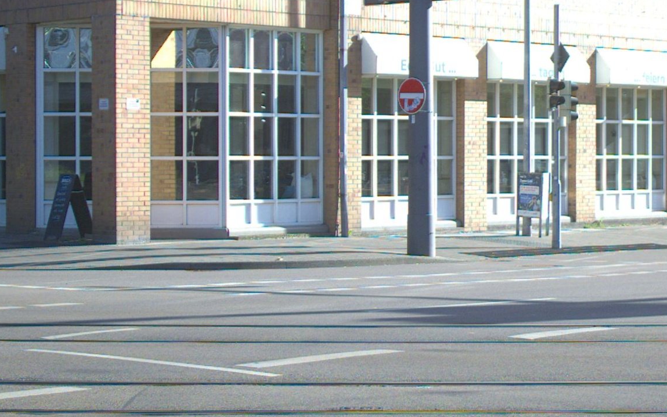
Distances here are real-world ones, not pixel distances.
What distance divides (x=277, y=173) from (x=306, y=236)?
27.9 ft

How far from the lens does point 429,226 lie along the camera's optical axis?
3932cm

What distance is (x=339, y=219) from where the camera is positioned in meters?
37.9

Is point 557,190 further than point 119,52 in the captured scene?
Yes

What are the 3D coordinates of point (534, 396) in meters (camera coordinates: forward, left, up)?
(12.42, -1.25, -1.17)

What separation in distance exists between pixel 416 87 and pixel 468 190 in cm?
258

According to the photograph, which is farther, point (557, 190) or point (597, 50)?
point (597, 50)

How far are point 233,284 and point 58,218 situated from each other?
12.1 metres

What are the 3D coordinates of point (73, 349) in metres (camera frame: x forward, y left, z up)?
(15.79, 2.05, -1.10)

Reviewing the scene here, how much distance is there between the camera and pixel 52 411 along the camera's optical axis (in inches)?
471

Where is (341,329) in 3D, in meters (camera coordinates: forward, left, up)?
(17.36, -0.07, -1.05)

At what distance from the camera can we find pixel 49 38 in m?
36.0

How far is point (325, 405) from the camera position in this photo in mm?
12058

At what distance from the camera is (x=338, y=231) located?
123ft

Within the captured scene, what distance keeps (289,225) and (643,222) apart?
1085 centimetres

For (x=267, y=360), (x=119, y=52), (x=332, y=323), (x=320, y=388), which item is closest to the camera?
(x=320, y=388)

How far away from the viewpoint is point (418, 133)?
128 feet

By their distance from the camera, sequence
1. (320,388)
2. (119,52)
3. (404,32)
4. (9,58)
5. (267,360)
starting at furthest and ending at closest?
(404,32) → (9,58) → (119,52) → (267,360) → (320,388)

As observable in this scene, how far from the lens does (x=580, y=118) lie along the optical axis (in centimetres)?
3640

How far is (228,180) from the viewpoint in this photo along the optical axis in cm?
4381

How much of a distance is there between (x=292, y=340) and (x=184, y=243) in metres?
18.4

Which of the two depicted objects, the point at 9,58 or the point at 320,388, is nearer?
the point at 320,388

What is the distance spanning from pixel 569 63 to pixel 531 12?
1.39 metres
